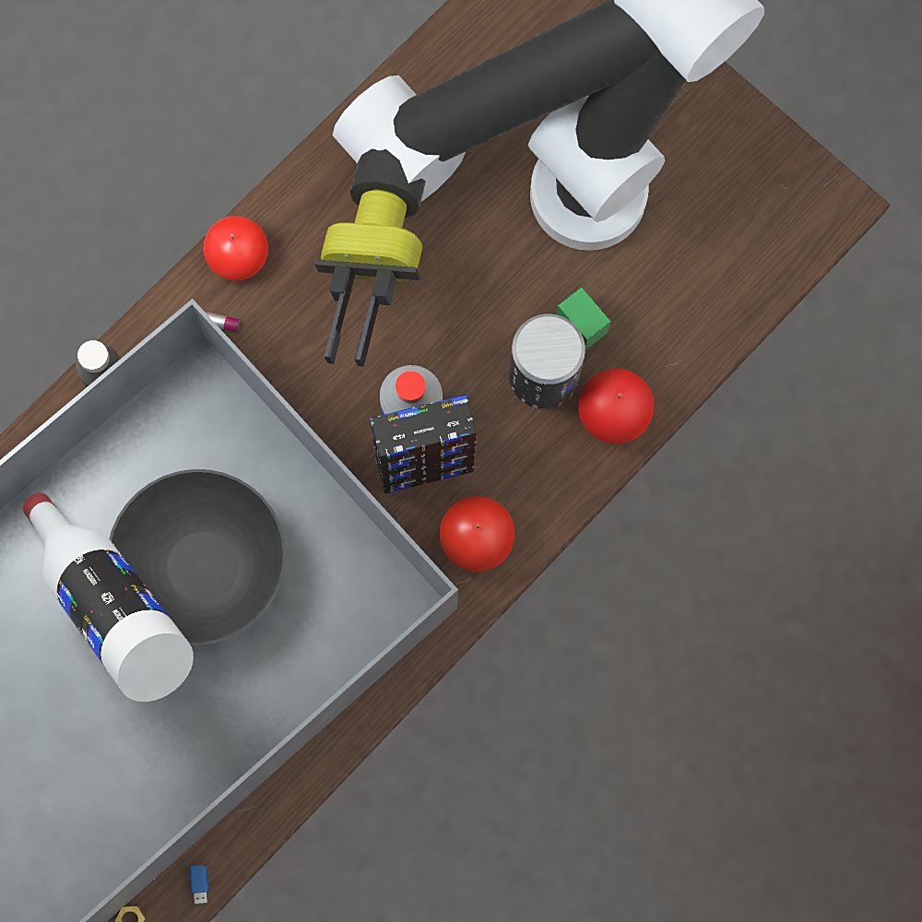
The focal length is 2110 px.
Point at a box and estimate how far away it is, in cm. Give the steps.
Position in the image: (424, 443)
Edges: (376, 456), (475, 431)
Apparent size = sqrt((475 - 376)**2 + (456 - 431)**2) = 102 px
Physical size ~ 9.9 cm
Depth = focal length * physical size / apparent size = 2110 * 9.9 / 102 = 204.8 cm
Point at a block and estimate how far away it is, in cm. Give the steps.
Position in the image: (585, 316)
Edges: (567, 298), (600, 338)
Apparent size = sqrt((600 - 567)**2 + (338 - 298)**2) = 52 px
Physical size ~ 5.4 cm
Depth = focal length * physical size / apparent size = 2110 * 5.4 / 52 = 219.1 cm
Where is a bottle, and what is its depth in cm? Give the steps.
Position in the image: (111, 606)
Edges: (70, 617), (133, 569)
Apparent size = sqrt((133 - 70)**2 + (617 - 569)**2) = 79 px
Physical size ~ 7.5 cm
Depth = focal length * physical size / apparent size = 2110 * 7.5 / 79 = 200.3 cm
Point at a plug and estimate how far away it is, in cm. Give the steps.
Position in the image: (199, 883)
Edges: (198, 866), (201, 903)
Apparent size = sqrt((201 - 198)**2 + (903 - 866)**2) = 37 px
Physical size ~ 3.6 cm
Depth = focal length * physical size / apparent size = 2110 * 3.6 / 37 = 205.3 cm
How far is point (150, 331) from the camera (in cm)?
224.6
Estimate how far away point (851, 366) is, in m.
3.051
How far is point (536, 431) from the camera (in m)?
2.226
